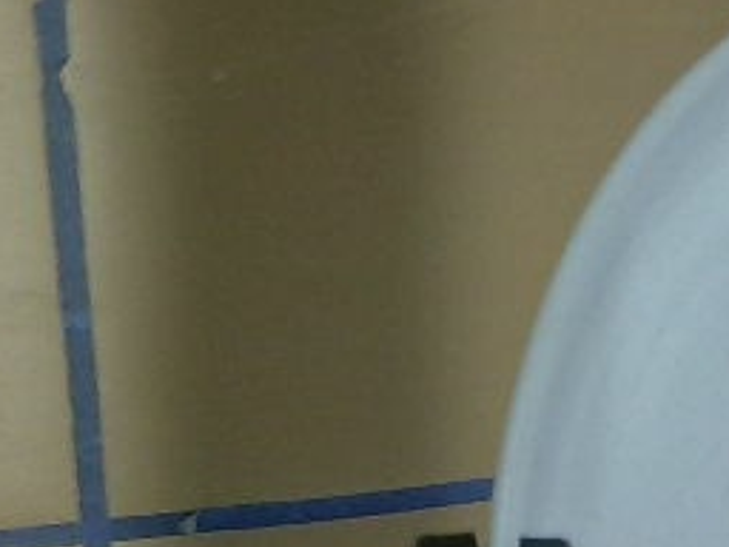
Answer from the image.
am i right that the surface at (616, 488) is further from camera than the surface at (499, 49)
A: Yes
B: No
B
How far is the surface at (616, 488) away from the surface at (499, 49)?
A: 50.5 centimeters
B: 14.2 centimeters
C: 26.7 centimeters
C
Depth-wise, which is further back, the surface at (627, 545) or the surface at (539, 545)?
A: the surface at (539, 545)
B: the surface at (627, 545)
B
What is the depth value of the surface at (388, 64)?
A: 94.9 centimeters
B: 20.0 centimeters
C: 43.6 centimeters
C
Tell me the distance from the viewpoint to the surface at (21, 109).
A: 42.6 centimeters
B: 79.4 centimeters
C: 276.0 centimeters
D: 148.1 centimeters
A
